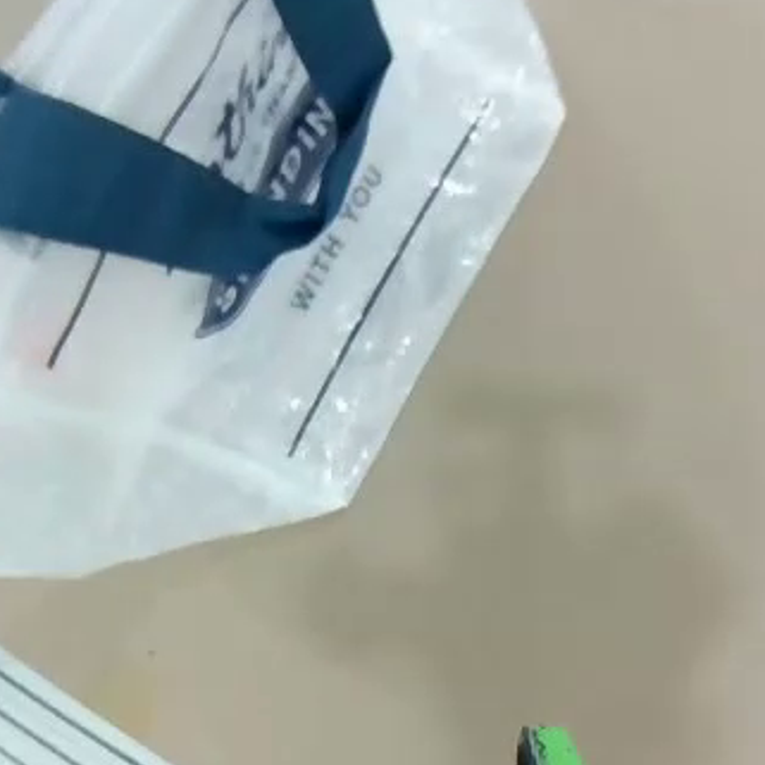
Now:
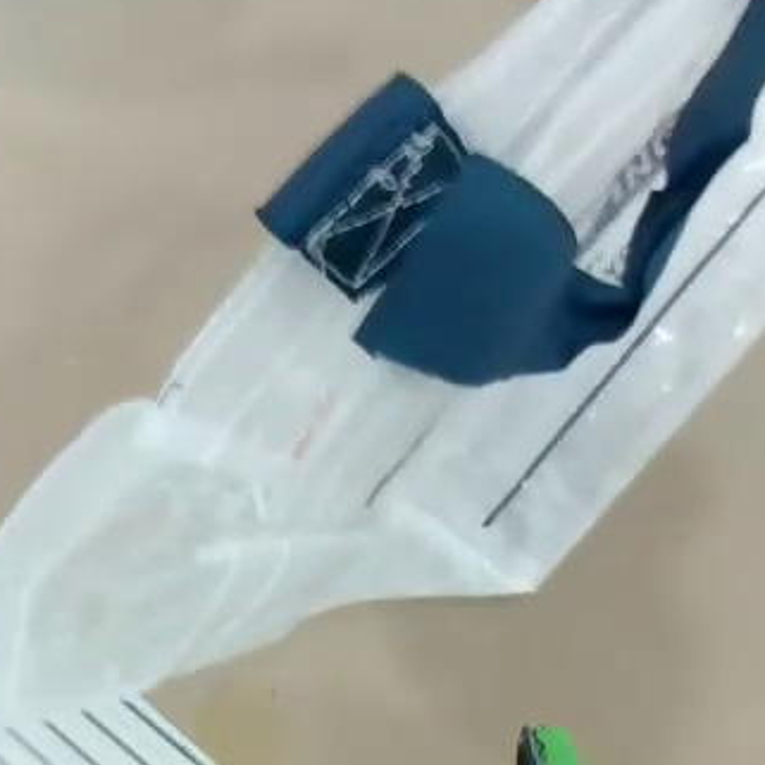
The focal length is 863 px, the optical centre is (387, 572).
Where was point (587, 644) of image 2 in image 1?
[404, 546]
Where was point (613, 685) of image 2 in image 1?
[437, 579]
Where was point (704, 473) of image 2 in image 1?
[474, 369]
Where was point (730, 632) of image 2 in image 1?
[533, 506]
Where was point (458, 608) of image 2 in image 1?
[288, 539]
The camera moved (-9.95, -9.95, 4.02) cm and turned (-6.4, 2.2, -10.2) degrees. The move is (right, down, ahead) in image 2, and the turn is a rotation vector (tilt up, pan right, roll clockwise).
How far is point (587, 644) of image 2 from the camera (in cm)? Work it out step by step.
Same point in image 1: (404, 546)
Lens distortion: small
With the camera's turn undone = (404, 546) rotated by (6.4, -2.2, 10.2) degrees = (384, 450)
Shift in x = 384 − 587 = -203 px
Pixels from centre = 384 − 387 = -3 px
Depth = (focal length × move right − pixels from centre × move ahead) ÷ shift = (863 × (-9.95) − (-3) × 4.02) ÷ (-203) = (-8586.85 − (-12.06)) ÷ (-203) = -8574.79 ÷ (-203) = 42.2 cm
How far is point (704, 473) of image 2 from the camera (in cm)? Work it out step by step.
Same point in image 1: (474, 369)
Lens distortion: too large to triangulate
Depth by eye ≈ 39.0 cm
